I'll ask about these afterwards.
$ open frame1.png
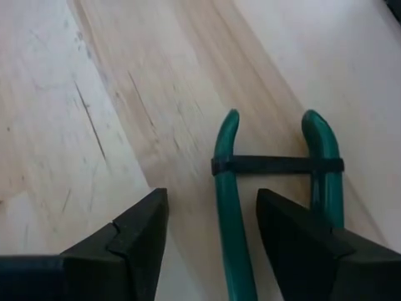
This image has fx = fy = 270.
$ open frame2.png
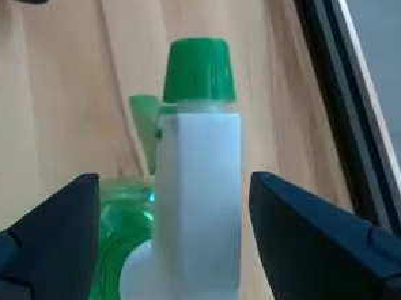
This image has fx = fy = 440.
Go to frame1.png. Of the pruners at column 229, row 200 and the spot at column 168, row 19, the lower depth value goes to the pruners at column 229, row 200.
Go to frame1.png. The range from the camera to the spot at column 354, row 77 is 11.9 cm.
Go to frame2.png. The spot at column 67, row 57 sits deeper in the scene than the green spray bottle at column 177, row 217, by 14.9 cm.
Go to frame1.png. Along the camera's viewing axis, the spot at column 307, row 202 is 10.7 cm out.
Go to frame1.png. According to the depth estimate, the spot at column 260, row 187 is 10.7 cm from the camera.
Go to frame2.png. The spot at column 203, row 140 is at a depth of 10.2 cm.
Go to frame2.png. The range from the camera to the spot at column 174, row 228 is 10.5 cm.
